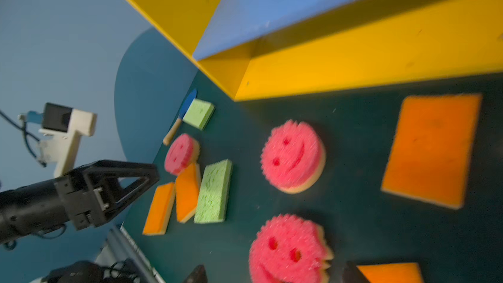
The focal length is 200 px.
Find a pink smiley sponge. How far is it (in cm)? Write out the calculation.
Location: (287, 261)
Opposite edges: (249, 254), (326, 269)
Size in pixels = √((326 - 249)² + (269 - 254)²) = 78 px
Real size ≈ 10.2 cm
Distance from the camera = focal length × real size / size in pixels = 200 × 10.2 / 78 = 26.2 cm
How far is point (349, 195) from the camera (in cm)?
26.7
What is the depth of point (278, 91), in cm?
42.1
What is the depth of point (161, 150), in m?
0.68
